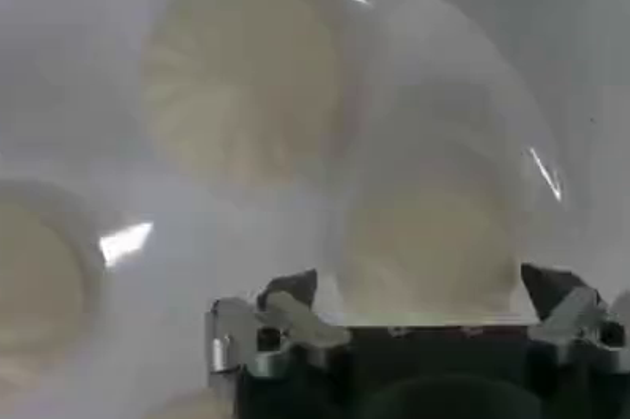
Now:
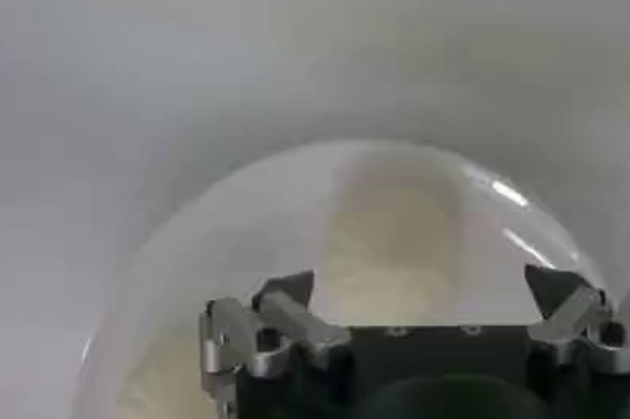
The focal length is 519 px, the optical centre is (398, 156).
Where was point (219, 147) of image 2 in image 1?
out of view
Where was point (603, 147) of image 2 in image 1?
out of view
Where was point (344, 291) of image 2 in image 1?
[177, 145]
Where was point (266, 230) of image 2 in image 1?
[48, 54]
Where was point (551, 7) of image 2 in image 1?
out of view
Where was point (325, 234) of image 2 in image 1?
[143, 62]
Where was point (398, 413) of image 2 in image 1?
on the gripper
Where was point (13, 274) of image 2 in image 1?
out of view
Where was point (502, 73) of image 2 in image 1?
out of view
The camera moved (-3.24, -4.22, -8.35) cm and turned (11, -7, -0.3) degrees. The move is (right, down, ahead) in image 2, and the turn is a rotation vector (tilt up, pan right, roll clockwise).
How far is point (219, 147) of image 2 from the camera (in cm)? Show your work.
In image 1: out of view, so can't triangulate
Depth by eye ≈ 31.3 cm
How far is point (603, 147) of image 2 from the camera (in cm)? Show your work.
In image 1: out of view, so can't triangulate
Depth by eye ≈ 32.6 cm
